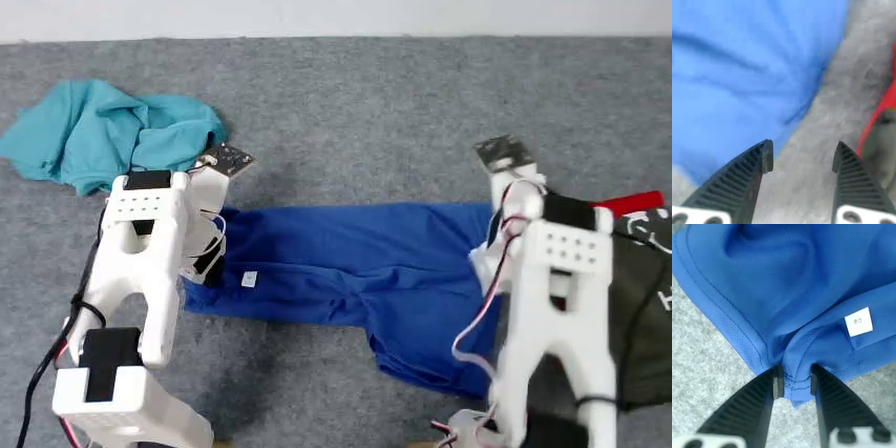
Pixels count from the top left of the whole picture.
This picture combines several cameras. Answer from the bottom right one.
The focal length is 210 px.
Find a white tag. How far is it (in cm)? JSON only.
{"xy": [858, 322], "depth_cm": 12.8}
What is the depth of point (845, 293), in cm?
12.0
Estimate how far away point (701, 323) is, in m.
0.134
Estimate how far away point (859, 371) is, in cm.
14.0
